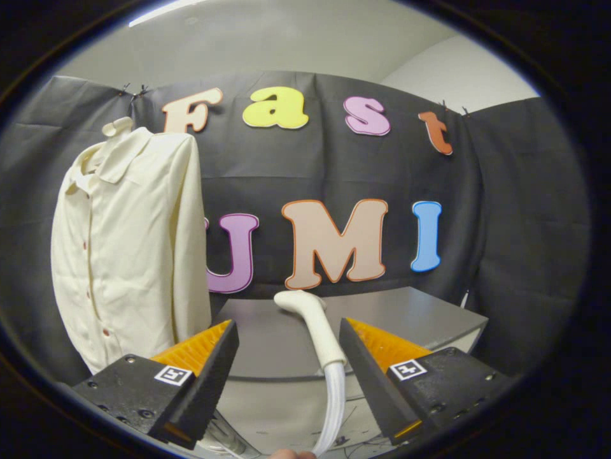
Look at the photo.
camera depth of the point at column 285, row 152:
0.62 m
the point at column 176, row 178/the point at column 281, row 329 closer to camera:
the point at column 176, row 178
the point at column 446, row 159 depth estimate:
0.73 m
